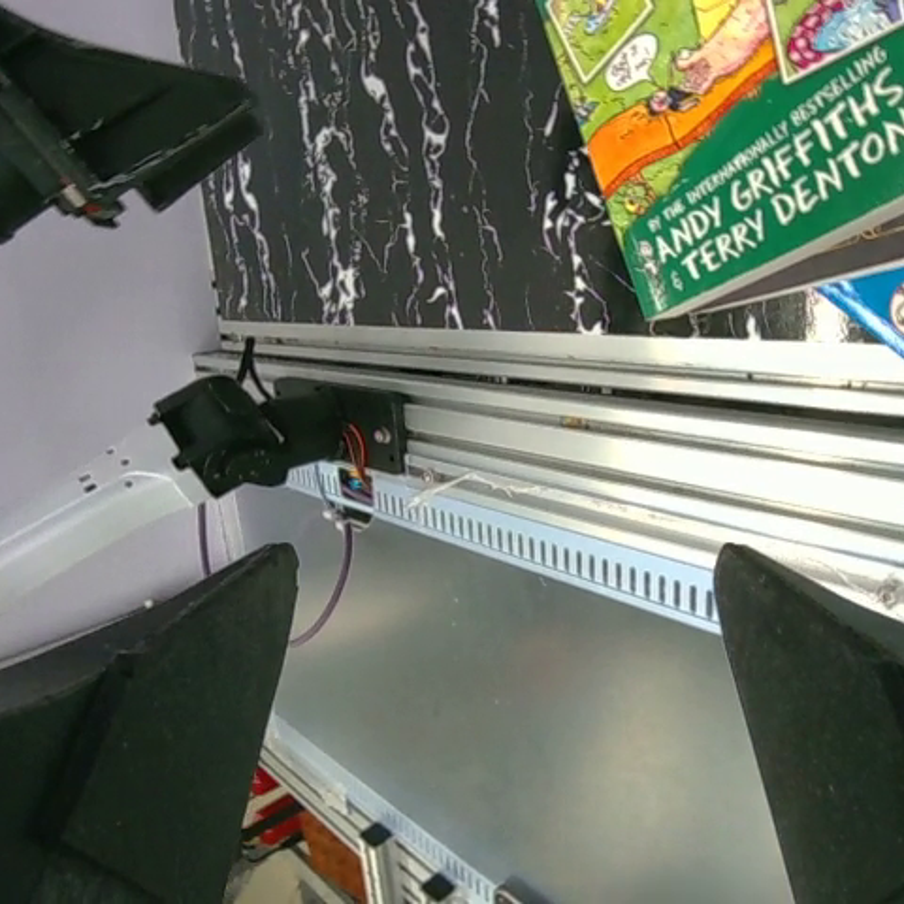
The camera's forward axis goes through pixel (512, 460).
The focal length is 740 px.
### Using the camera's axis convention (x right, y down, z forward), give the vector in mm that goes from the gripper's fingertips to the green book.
(83, -128, 92)

